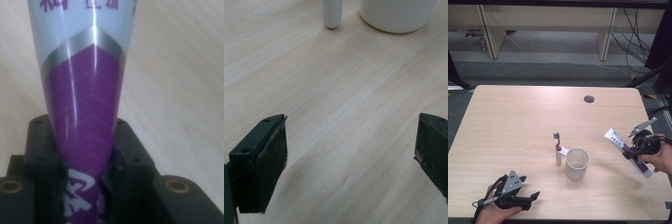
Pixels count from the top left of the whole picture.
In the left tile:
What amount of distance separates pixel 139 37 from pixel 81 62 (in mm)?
139

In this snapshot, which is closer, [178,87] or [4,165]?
[4,165]

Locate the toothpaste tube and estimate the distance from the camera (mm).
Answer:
(87,83), 76 mm

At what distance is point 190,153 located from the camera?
20.2 centimetres

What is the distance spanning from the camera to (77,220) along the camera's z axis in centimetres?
7.4

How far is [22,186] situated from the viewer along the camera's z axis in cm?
6.4

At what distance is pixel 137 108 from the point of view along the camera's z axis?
0.656 ft

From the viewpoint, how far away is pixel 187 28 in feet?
0.71

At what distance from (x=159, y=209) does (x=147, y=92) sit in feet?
0.46

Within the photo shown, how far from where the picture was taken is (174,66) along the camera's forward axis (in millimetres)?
209

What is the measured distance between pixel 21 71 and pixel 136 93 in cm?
7.6

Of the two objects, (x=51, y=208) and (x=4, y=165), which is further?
(x=4, y=165)

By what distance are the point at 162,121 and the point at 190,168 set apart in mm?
33

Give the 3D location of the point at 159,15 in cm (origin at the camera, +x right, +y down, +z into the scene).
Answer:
(3.1, -6.5, 21.3)

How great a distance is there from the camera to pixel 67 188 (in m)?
0.07

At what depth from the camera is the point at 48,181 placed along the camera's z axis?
0.07 meters

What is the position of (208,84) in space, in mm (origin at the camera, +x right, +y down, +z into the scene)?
(60, -18, 212)

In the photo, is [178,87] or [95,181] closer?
[95,181]
